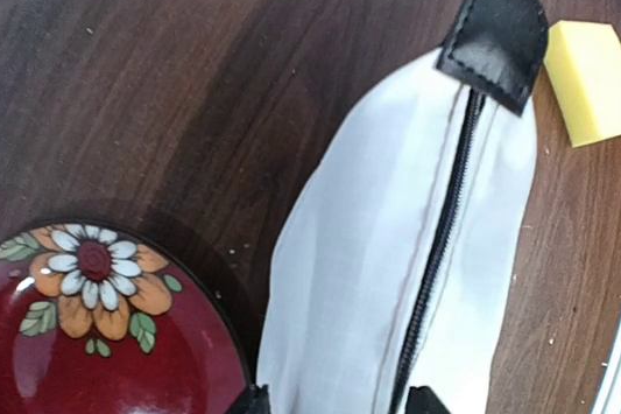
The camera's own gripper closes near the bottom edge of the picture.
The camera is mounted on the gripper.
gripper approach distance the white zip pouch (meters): 0.012
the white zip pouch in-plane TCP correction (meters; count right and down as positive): (+0.012, -0.041)
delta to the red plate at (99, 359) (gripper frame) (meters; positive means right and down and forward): (-0.113, +0.045, +0.045)
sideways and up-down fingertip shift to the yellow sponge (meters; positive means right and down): (+0.169, -0.078)
